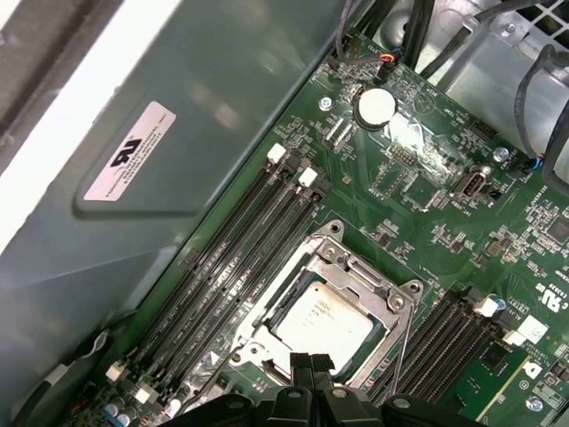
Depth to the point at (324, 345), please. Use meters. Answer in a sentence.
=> The range from the camera to the point at (324, 345) is 0.192 m.
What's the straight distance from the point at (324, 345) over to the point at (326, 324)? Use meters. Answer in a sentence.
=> Measured point to point, the point at (324, 345) and the point at (326, 324) are 0.012 m apart.
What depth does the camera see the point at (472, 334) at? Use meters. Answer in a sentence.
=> The point at (472, 334) sits 0.189 m from the camera.
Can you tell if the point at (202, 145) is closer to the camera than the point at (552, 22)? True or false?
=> True.
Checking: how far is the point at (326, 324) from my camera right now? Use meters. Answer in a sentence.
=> Judging by eye, the point at (326, 324) is 0.192 m from the camera.
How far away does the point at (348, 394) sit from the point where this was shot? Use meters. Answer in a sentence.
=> Along the camera's viewing axis, the point at (348, 394) is 0.106 m out.
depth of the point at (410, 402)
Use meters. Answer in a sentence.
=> The point at (410, 402) is at a depth of 0.096 m.
